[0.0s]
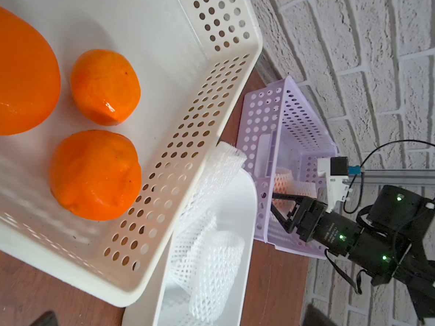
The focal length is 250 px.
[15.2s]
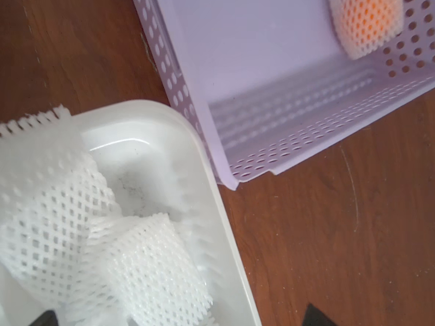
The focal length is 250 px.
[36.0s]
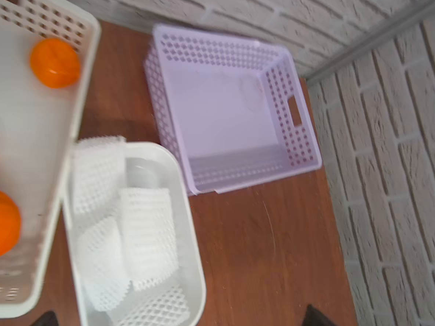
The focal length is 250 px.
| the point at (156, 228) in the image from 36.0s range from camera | 0.32 m |
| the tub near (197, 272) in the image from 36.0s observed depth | 0.34 m |
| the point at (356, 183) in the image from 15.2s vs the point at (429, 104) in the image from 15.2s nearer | the point at (356, 183) in the image from 15.2s |
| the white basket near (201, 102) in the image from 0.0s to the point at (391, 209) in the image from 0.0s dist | 0.32 m |
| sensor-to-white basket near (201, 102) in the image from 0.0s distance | 0.32 m |
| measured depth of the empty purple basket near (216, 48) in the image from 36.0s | 0.48 m |
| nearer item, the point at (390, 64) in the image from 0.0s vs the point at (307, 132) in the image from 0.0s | the point at (390, 64) in the image from 0.0s |
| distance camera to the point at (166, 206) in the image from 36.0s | 0.33 m |
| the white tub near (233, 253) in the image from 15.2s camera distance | 0.20 m |
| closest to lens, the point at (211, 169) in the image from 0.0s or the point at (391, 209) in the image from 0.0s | the point at (211, 169) in the image from 0.0s |
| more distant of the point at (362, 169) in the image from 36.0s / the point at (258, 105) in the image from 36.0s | the point at (362, 169) in the image from 36.0s |
